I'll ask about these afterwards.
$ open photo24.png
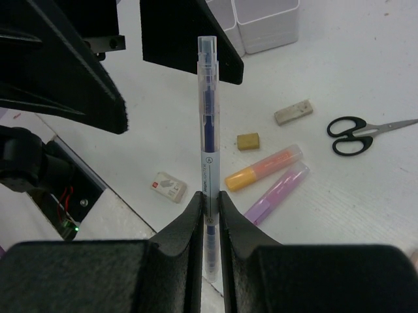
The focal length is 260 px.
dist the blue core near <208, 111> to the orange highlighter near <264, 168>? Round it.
0.27 metres
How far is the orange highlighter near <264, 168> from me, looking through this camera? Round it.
0.37 metres
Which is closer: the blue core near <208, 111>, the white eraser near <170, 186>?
the blue core
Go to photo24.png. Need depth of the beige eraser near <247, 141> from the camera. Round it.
0.39 metres
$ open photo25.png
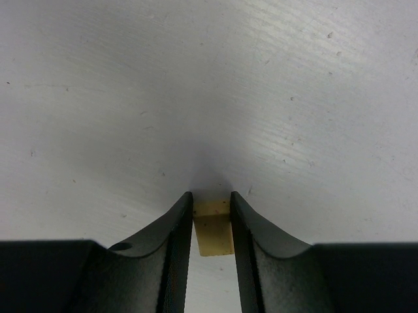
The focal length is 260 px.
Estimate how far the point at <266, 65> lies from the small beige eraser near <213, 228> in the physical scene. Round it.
0.09 metres
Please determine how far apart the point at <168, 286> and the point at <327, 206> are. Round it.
0.12 metres
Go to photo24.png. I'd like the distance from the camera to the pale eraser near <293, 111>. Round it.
0.39 metres
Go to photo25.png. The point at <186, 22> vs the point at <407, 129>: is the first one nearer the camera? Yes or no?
yes
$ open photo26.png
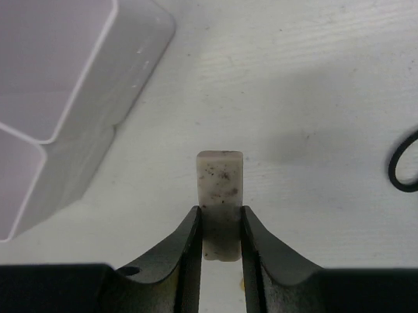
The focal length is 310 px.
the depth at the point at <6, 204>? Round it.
0.24 metres
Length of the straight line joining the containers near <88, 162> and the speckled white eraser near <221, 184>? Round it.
0.14 metres
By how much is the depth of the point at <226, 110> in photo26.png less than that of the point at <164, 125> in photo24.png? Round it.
0.25 metres
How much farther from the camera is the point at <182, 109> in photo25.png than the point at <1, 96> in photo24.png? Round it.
0.04 metres
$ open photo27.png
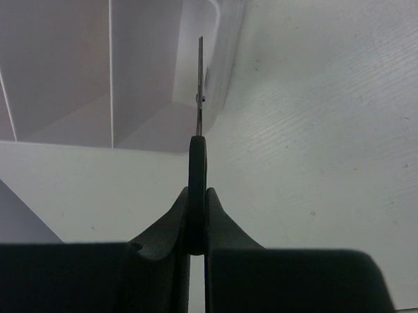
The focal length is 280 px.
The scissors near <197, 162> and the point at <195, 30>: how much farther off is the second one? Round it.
0.08 metres
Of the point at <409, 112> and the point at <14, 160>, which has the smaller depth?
the point at <409, 112>
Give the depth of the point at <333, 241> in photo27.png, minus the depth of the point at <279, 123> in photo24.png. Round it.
-0.12 metres
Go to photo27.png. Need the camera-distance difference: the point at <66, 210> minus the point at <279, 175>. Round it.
0.13 metres
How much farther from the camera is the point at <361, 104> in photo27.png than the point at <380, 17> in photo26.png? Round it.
0.03 metres
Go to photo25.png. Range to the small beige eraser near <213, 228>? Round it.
0.15 metres
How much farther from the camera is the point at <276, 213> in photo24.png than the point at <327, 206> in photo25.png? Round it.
0.20 metres
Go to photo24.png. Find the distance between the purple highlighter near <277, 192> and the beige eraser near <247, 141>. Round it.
0.09 metres
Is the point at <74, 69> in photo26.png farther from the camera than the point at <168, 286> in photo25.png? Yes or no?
yes
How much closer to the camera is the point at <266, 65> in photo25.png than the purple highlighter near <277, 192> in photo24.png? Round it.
0.24 metres
